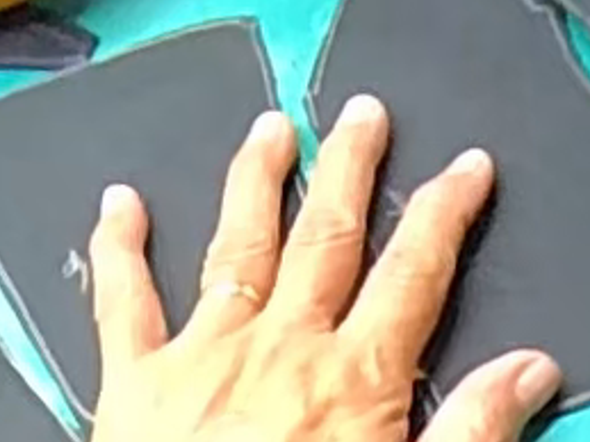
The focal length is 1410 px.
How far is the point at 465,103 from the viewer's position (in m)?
0.41

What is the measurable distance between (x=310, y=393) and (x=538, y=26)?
5.89 inches

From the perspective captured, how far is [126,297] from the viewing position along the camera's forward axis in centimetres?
36.3

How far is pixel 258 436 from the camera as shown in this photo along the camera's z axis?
32.0 cm

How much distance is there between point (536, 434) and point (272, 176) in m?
0.10

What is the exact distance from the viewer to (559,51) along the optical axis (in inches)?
16.16

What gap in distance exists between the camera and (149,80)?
412 millimetres

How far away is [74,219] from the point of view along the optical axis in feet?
1.28

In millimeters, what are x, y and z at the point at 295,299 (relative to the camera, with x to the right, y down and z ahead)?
(0, 19, 350)

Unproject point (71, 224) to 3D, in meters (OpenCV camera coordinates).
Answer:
(-0.061, 0.001, 0.389)

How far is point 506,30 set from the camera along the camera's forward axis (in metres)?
0.42

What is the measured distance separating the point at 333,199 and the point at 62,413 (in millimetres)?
87

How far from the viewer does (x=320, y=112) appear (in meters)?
0.40

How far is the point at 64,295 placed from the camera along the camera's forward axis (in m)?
0.38

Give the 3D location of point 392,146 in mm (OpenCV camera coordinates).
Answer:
(28, -21, 395)
